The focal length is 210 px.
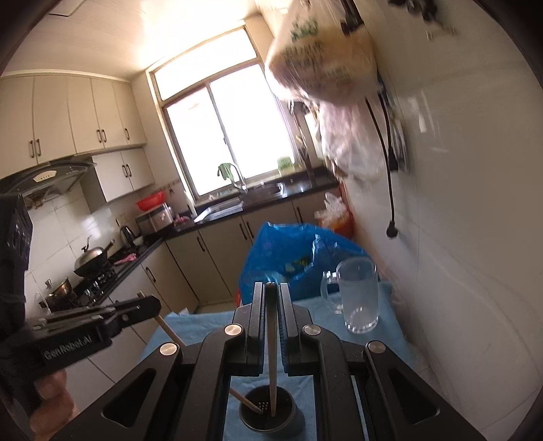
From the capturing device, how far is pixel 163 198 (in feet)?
6.26

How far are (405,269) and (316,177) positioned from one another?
46.77 inches

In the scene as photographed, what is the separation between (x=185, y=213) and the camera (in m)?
2.08

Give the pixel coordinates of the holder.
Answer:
(267, 415)

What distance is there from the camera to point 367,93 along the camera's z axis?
12.39 inches

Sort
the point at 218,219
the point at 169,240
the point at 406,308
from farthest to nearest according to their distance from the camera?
the point at 169,240 > the point at 218,219 > the point at 406,308

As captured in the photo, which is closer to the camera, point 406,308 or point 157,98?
point 406,308

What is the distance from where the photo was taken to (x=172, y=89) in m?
1.67

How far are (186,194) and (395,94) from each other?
196.4 cm

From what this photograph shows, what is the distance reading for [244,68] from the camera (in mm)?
1530

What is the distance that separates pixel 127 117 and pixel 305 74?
6.929 feet

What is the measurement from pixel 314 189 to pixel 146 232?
1403mm

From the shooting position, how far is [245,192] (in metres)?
1.69

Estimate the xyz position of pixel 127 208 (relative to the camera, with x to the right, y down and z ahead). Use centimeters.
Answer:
(-149.6, -29.0, 185.7)

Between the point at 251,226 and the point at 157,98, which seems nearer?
the point at 251,226

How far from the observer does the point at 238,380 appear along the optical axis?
1.207 feet

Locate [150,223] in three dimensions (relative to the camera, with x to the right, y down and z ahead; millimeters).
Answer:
(-962, -97, 1523)

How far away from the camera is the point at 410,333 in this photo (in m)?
0.52
